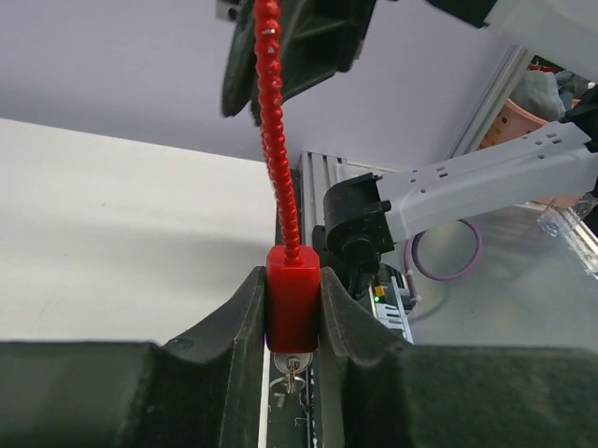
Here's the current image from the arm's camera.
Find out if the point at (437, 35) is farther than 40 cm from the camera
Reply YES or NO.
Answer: YES
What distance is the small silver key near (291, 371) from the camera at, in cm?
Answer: 12.4 cm
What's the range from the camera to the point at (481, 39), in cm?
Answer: 57.9 cm
